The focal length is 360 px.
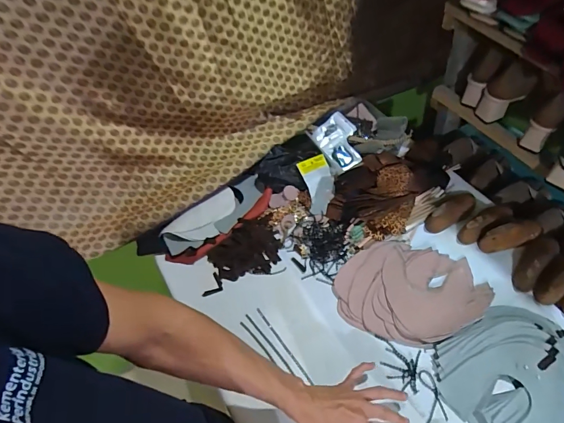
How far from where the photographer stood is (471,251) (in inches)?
28.02

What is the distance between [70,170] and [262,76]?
0.448 metres

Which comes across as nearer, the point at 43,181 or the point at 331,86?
the point at 43,181

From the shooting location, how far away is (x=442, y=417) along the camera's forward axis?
543 millimetres

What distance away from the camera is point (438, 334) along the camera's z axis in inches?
23.64

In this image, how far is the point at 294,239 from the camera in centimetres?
79.0

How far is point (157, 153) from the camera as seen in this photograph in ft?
2.834

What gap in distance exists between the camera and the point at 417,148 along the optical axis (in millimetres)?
912

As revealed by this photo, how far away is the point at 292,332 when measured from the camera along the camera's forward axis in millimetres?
691

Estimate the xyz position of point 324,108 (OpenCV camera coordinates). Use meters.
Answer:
(0.118, -0.273, 0.945)

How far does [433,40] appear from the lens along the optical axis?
0.974m

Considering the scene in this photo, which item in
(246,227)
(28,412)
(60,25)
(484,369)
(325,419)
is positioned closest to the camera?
(28,412)

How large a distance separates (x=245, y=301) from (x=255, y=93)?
0.472m

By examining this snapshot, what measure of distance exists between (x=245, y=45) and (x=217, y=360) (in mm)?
622

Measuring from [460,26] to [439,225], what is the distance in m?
0.438

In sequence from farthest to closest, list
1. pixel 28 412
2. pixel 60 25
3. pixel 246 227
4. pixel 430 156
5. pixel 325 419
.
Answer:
pixel 430 156, pixel 246 227, pixel 60 25, pixel 325 419, pixel 28 412

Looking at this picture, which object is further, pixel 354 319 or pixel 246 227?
pixel 246 227

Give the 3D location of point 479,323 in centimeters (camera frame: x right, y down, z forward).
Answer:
(34.0, 19.3, 57.6)

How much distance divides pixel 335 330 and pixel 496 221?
0.394 m

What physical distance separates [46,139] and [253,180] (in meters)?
0.406

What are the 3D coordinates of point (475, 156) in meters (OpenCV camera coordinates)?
(0.538, -0.151, 0.938)

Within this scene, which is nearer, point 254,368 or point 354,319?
point 254,368

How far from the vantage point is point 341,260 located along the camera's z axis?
2.451ft
